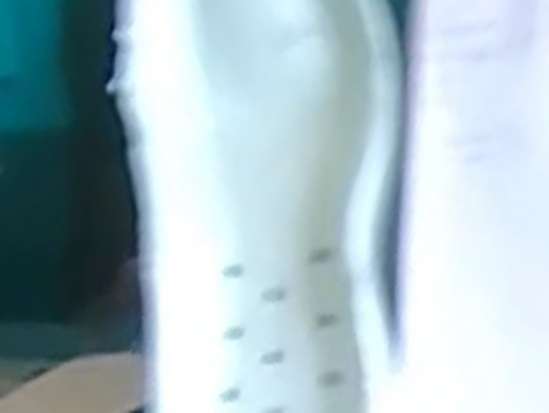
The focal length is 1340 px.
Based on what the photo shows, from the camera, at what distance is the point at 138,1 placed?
64.3cm

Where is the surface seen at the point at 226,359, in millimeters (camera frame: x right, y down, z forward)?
(-21, 66, 577)

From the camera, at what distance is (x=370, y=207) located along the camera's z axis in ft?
1.85

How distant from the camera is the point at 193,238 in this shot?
1.932 feet

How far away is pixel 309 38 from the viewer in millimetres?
632

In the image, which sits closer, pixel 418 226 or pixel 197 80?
pixel 418 226

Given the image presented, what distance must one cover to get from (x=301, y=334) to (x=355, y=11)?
0.15m

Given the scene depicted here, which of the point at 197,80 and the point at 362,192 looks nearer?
the point at 362,192

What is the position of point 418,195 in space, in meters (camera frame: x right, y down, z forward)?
(0.061, -0.005, 0.563)

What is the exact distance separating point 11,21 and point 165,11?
152mm

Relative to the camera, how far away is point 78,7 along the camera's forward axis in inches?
30.46

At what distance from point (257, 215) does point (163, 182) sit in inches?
1.79

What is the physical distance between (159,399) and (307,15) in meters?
0.19

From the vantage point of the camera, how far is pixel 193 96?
0.63 m

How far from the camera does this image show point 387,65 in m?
0.59

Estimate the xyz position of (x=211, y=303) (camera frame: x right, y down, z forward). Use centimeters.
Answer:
(-2.7, 4.2, 58.2)

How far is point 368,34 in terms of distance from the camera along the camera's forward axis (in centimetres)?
59.4

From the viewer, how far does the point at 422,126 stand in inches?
22.52

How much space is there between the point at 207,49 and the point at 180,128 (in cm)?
4.3

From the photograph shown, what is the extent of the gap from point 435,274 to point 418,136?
0.201 feet
